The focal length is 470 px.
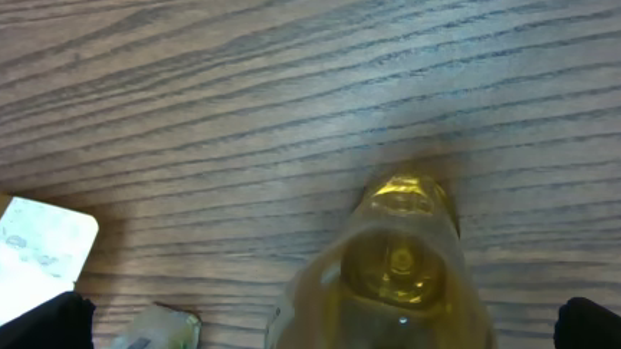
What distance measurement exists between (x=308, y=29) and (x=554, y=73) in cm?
10.5

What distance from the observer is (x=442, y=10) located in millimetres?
189

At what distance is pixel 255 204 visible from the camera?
0.22 metres

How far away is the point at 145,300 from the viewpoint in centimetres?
23.5

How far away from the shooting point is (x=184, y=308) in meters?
0.23

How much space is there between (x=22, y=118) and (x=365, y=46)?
178mm

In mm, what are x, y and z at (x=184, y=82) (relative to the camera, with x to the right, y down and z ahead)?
(-59, -43, 219)

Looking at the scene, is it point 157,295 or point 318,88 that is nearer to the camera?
point 318,88

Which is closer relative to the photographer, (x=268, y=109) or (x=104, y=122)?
(x=268, y=109)

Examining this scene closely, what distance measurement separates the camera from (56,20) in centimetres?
23.2

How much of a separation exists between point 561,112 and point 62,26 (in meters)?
0.23

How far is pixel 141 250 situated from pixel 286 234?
74 millimetres

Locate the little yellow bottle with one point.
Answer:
(387, 302)

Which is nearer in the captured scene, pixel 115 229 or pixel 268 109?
pixel 268 109

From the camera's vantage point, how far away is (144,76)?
8.82 inches

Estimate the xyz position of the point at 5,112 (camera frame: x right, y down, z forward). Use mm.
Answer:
(-156, -32, 244)

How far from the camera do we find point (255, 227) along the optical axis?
218mm

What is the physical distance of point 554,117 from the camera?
183 millimetres
